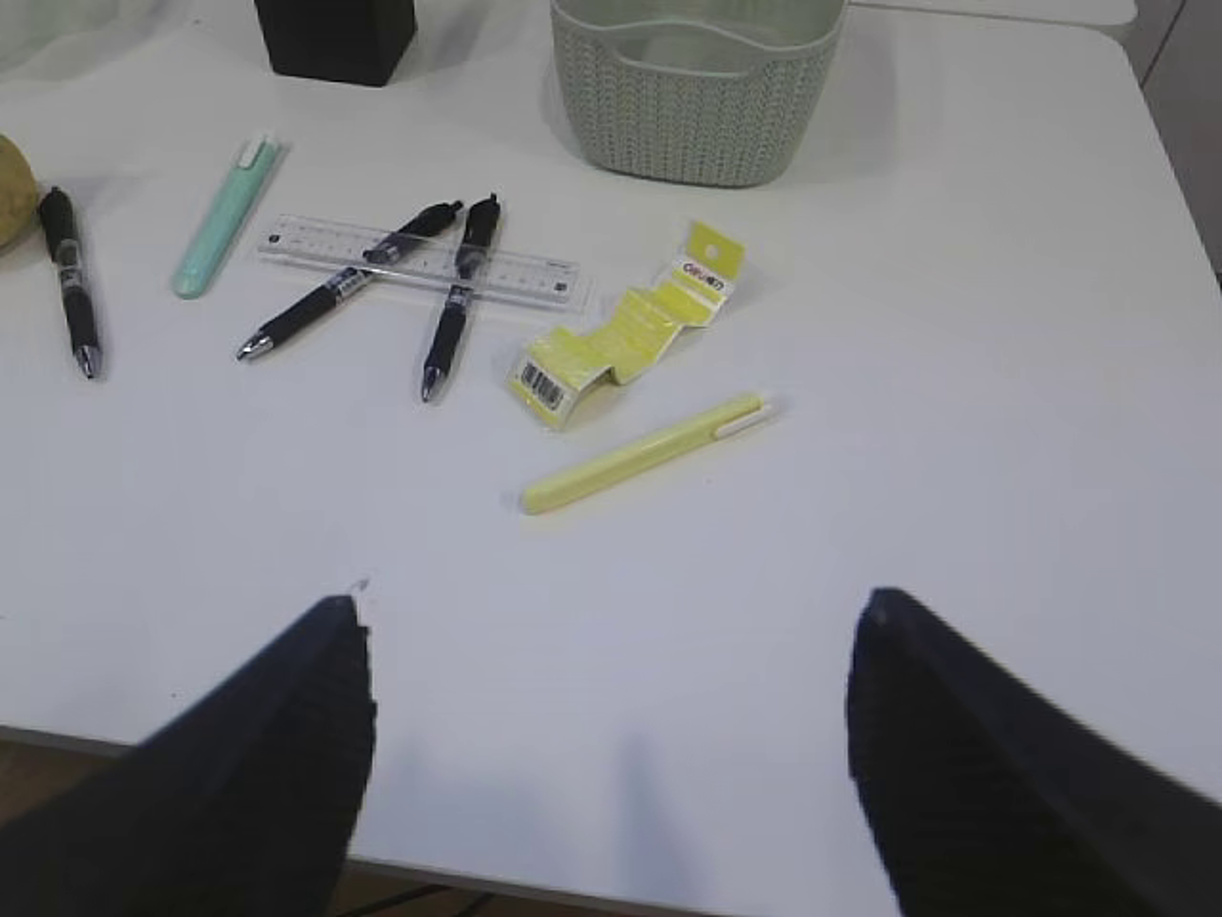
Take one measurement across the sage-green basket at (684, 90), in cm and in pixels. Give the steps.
Actual size: about 13.5 cm
Edges: (564, 93), (820, 93)
Apparent size = 820 - 564 = 256 px
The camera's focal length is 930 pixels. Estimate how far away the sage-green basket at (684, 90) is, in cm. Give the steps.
Depth = focal length * actual size / apparent size = 930 * 13.5 / 256 = 49.0 cm
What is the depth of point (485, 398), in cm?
43.3
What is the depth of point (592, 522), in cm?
39.2
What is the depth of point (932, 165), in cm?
54.9
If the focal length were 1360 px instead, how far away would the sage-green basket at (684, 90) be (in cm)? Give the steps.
Depth = focal length * actual size / apparent size = 1360 * 13.5 / 256 = 71.7 cm
